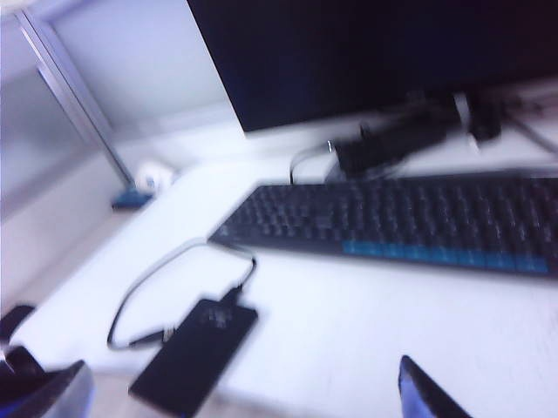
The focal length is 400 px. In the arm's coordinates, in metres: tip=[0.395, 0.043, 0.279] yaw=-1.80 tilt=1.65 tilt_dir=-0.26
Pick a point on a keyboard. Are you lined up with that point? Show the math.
Keyboard: at (485, 221)
Going straight down, the gripper lands: below the picture
Error right in the picture ≈ 0.147 m
Error up in the picture ≈ 0.263 m
Picture right, in the arm's axes = (cos(yaw), sin(yaw)) = (cos(-1.80), sin(-1.80)) = (-0.227, -0.974)
Picture up, in the arm's axes = (-sin(yaw), cos(yaw)) = (0.974, -0.227)
Move = error right × picture right + error up × picture up = 0.147 × (-0.227, -0.974) + 0.263 × (0.974, -0.227) = (0.223, -0.203) m
Target = tip + move = (0.395, 0.043) + (0.223, -0.203) = (0.618, -0.160) m
Distance to move = √(0.223² + (-0.203)²) = 0.302 m
Lined up (within 0.02 m)? 0.302 ≥ 0.02, so no
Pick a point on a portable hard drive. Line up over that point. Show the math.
Portable hard drive: at (185, 370)
Going straight down, the gripper lands: below the picture
Error right in the picture ≈ -0.154 m
Error up in the picture ≈ 0.191 m
Picture right, in the arm's axes = (cos(yaw), sin(yaw)) = (cos(-1.80), sin(-1.80)) = (-0.227, -0.974)
Picture up, in the arm's axes = (-sin(yaw), cos(yaw)) = (0.974, -0.227)
Move = error right × picture right + error up × picture up = -0.154 × (-0.227, -0.974) + 0.191 × (0.974, -0.227) = (0.221, 0.107) m
Target = tip + move = (0.395, 0.043) + (0.221, 0.107) = (0.616, 0.150) m
Distance to move = √(0.221² + 0.107²) = 0.246 m
Already lined up (within 0.02 m)? 0.246 ≥ 0.02, so no
